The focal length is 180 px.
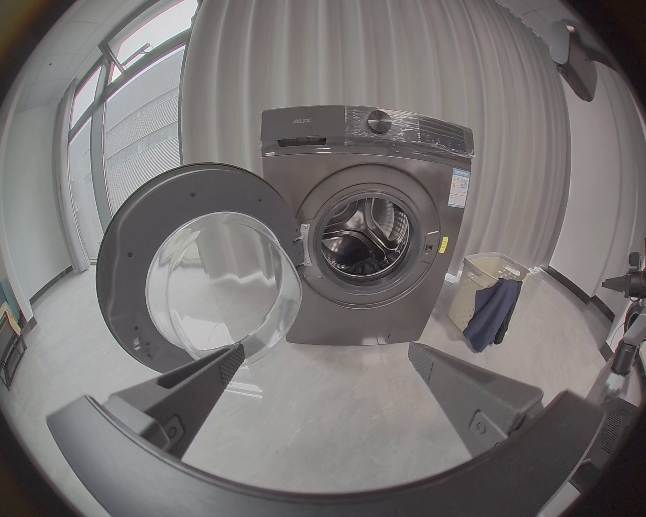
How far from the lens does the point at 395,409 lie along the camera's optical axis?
0.446 meters

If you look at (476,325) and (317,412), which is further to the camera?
(476,325)

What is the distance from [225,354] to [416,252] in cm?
54.9

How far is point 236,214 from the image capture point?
0.292 metres

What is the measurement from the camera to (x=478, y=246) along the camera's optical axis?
41.87 inches

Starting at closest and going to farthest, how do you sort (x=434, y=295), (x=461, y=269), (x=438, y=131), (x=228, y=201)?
(x=228, y=201) < (x=438, y=131) < (x=434, y=295) < (x=461, y=269)

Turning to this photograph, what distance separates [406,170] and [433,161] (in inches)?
3.37

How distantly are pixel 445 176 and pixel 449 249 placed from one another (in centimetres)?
23.2

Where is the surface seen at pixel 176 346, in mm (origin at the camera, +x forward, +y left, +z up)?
(239, 270, -164)

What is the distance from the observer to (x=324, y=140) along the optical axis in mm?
375

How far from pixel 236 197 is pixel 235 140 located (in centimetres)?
78.7

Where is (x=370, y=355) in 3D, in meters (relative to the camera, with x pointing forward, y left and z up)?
(0.662, -0.202, -0.413)

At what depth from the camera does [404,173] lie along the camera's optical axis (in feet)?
1.324

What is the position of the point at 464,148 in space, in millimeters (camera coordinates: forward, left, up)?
(343, -386, 299)

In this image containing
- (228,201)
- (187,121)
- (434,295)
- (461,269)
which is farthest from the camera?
(461,269)

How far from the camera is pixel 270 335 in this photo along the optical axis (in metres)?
0.351

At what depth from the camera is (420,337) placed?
0.721m

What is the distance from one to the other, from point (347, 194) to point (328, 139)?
0.483ft

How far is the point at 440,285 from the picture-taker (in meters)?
0.547

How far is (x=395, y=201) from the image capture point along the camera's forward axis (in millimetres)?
436

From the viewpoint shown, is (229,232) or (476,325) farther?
(476,325)

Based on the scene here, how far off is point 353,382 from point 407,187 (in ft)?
2.224

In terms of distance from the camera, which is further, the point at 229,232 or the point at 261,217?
the point at 261,217
